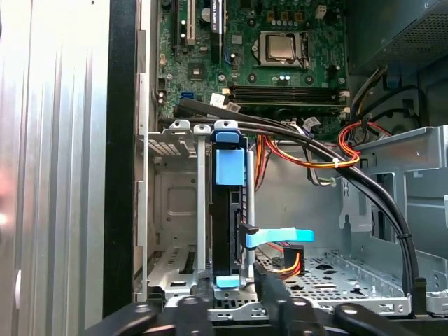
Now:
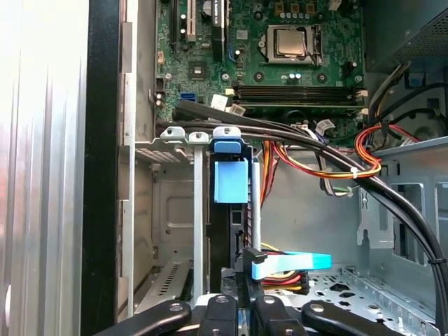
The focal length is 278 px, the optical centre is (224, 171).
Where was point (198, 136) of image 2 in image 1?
[202, 128]
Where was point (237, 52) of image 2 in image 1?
[233, 55]
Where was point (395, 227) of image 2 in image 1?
[374, 214]
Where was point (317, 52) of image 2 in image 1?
[305, 56]
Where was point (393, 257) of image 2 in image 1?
[371, 239]
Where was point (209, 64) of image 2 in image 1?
[207, 65]
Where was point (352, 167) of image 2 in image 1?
[334, 158]
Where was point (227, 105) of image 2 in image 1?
[224, 103]
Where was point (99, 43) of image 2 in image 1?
[118, 47]
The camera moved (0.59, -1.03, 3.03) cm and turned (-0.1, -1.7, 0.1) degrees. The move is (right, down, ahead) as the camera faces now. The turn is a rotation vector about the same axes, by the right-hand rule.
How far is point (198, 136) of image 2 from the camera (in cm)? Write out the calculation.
Same point in image 1: (202, 128)
Lens distortion: small
With the camera's turn undone = (202, 128) rotated by (0.1, 1.7, -0.1) degrees = (210, 128)
Disparity in x = 210 - 198 = 12 px
Pixels from centre = 210 - 224 = -14 px
Depth = (focal length × move right - pixels from centre × move ahead) / disparity = (278 × 0.59 - (-14) × 3.03) / 12 = (164.02 - (-42.42)) / 12 = 206.44 / 12 = 17.2 cm
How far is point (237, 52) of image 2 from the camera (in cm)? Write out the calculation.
Same point in image 1: (233, 55)
Lens distortion: small
With the camera's turn undone = (233, 55) rotated by (0.1, 1.7, -0.1) degrees = (241, 54)
Disparity in x = 241 - 237 = 4 px, too small to triangulate
Depth ≈ 31.1 cm
